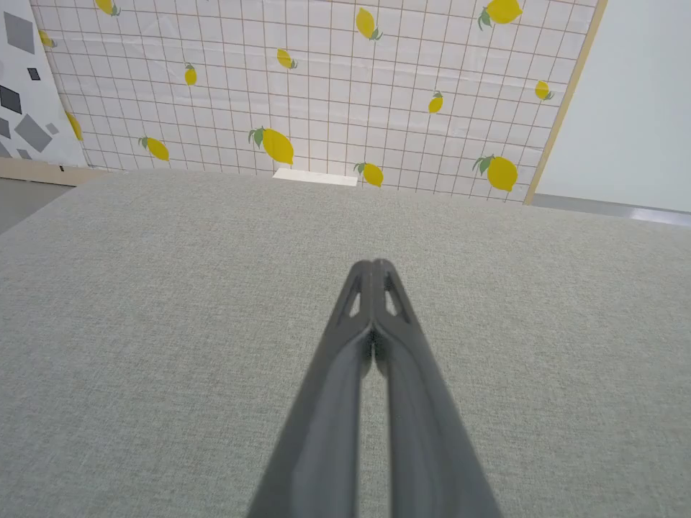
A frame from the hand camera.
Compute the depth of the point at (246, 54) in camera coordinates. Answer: 80.6 cm
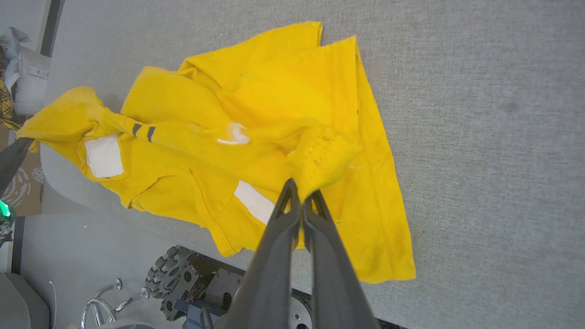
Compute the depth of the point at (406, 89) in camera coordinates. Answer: 15.4 cm
